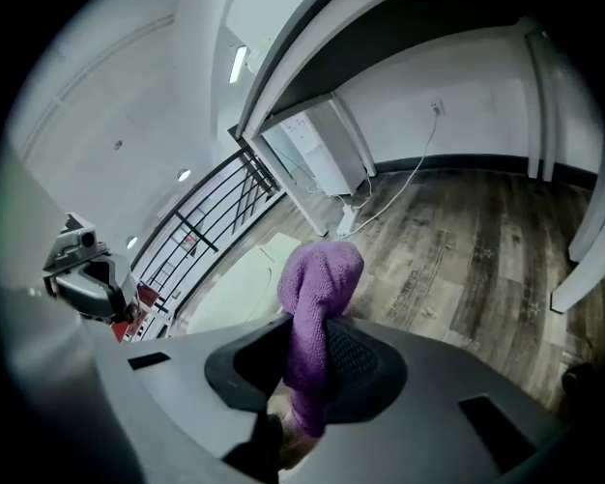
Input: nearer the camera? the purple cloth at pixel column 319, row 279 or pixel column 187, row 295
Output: the purple cloth at pixel column 319, row 279
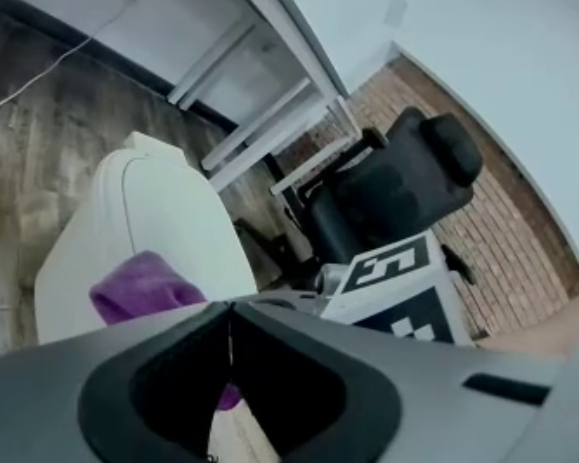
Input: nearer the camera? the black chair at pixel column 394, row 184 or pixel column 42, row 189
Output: pixel column 42, row 189
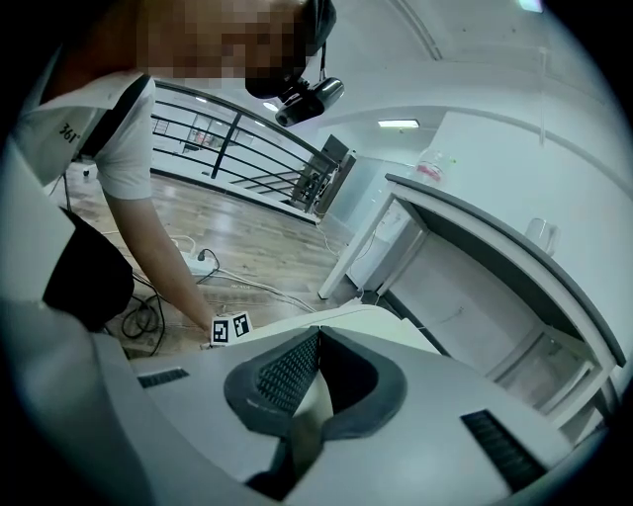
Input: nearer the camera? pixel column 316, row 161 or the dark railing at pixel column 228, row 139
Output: the dark railing at pixel column 228, row 139
